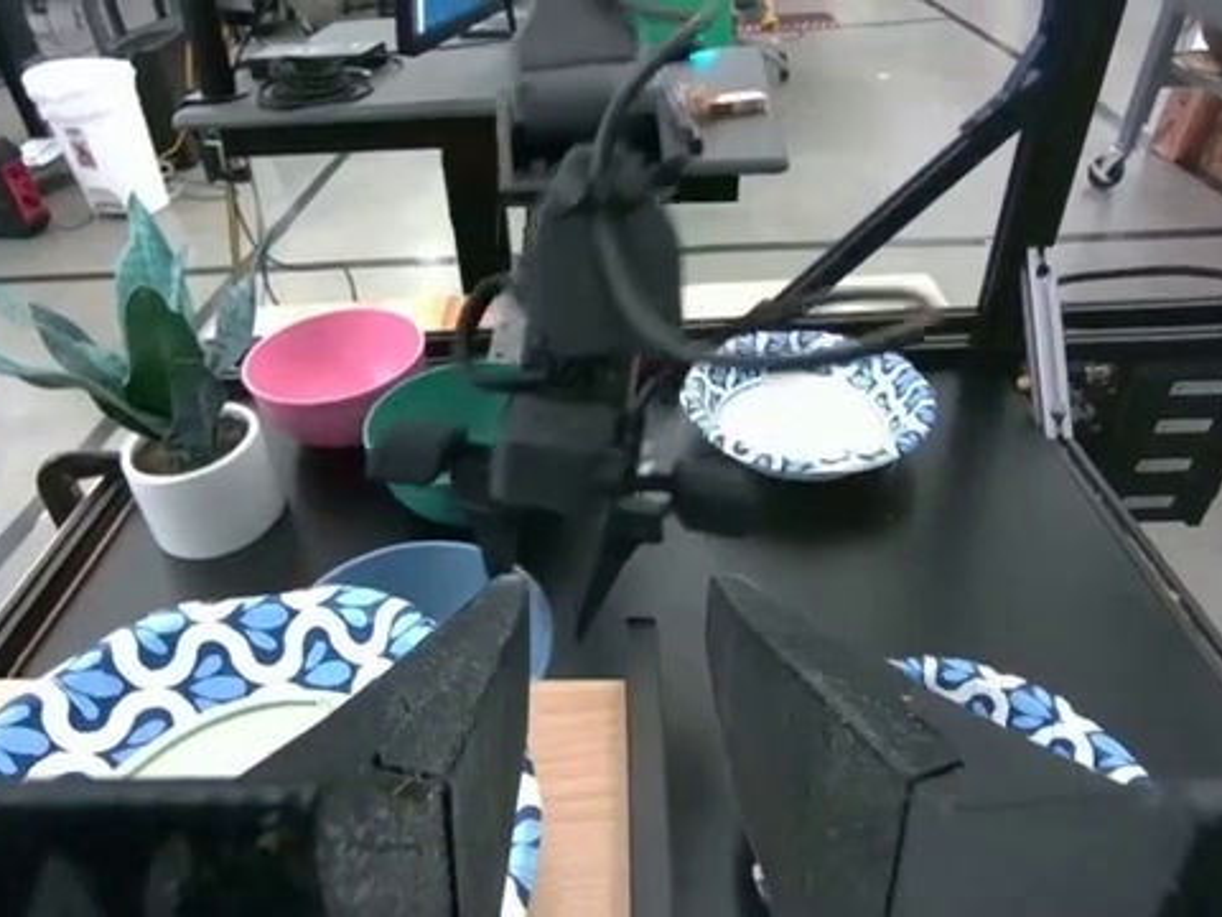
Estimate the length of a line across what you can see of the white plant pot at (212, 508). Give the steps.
Physical size ≈ 9.1 cm
Edge pixels: (141, 508), (268, 463)
Apparent size = sqrt((268 - 141)^2 + (508 - 463)^2) = 135 px
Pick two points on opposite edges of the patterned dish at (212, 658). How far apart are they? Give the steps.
Physical size ≈ 4.4 cm
Edge pixels: (158, 611), (196, 730)
Apparent size = sqrt((196 - 158)^2 + (730 - 611)^2) = 125 px
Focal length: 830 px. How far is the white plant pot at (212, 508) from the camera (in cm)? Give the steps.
Depth = focal length * physical size / apparent size = 830 * 9.1 / 135 = 55.9 cm
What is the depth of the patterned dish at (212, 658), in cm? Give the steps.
Depth = focal length * physical size / apparent size = 830 * 4.4 / 125 = 29.2 cm
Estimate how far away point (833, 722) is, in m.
0.068
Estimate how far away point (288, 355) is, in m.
0.704
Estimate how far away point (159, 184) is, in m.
3.699
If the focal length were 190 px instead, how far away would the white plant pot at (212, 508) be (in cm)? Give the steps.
Depth = focal length * physical size / apparent size = 190 * 9.1 / 135 = 12.8 cm
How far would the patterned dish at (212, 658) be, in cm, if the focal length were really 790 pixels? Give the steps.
Depth = focal length * physical size / apparent size = 790 * 4.4 / 125 = 27.8 cm
